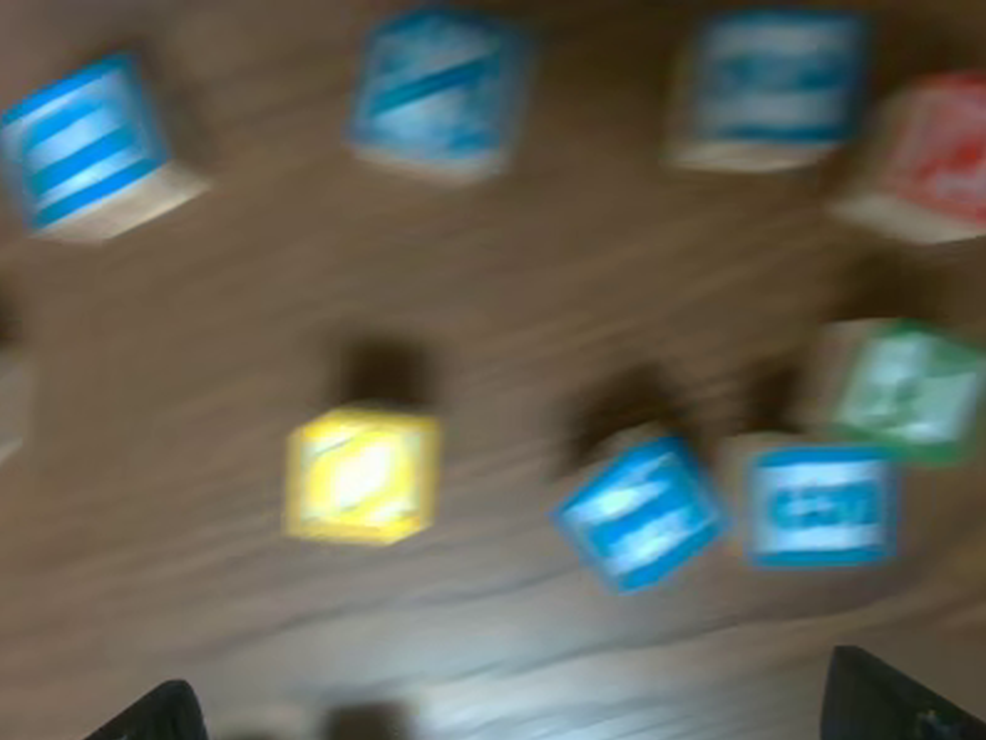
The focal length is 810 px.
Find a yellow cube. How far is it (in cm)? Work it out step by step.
Position in the image: (363, 450)
Opposite edges: (358, 542), (366, 411)
Size in the image = sqrt((366 - 358)**2 + (542 - 411)**2) = 131 px
True size ~ 3.4 cm
Depth = focal length * true size / size in the image = 810 * 3.4 / 131 = 21.0 cm
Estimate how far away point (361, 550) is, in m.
0.243
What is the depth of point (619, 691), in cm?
24.4
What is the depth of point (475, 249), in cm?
23.0
